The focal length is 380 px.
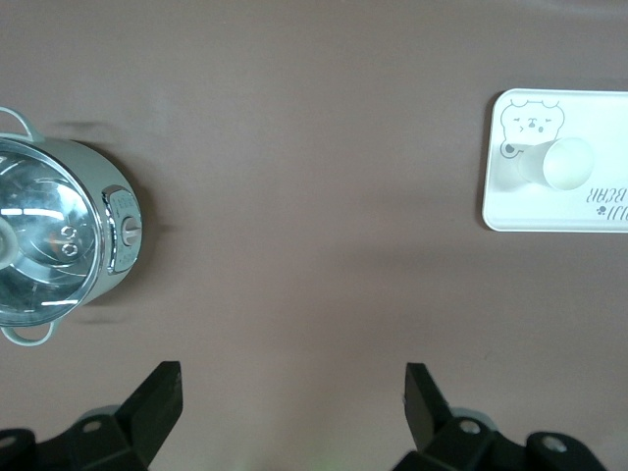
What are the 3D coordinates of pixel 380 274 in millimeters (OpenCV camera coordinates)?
(106, 58, 637)

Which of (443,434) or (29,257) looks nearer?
(443,434)

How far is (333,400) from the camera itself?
0.680m

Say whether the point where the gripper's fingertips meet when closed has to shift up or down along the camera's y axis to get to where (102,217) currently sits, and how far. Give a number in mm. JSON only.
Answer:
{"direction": "up", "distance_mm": 90}

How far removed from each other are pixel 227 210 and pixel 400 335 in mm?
362

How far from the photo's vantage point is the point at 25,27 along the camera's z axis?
21.43 inches

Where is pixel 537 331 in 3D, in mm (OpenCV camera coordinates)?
(390, 162, 669)

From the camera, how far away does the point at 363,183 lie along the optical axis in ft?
1.990

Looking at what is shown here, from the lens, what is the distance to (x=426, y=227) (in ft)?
2.048

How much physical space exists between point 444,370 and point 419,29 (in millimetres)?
564

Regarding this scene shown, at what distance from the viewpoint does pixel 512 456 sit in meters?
0.100

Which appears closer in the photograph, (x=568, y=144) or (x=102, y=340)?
(x=568, y=144)

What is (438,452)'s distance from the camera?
0.096 metres

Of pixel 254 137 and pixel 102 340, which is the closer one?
pixel 254 137

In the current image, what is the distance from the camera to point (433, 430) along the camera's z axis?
11.4 centimetres

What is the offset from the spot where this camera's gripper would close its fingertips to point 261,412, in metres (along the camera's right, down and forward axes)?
(-0.089, 0.248, 0.515)

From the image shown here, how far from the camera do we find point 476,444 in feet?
0.325

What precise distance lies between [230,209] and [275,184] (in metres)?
0.082

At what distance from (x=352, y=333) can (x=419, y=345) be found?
121mm

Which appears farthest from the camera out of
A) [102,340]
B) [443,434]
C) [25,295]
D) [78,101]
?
[102,340]

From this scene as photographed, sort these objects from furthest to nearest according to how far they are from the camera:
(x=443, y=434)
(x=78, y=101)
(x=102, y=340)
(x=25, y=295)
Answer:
(x=102, y=340)
(x=78, y=101)
(x=25, y=295)
(x=443, y=434)

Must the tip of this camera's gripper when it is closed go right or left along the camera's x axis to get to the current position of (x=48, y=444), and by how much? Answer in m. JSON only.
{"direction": "left", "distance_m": 0.064}

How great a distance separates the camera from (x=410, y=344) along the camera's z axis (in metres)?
0.665

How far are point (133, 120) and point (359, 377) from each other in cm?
56.2

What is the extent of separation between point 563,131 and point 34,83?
0.814m

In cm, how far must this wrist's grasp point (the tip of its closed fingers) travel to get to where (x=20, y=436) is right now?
9.4

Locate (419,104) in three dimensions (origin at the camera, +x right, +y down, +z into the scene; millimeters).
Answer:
(158, -209, 586)
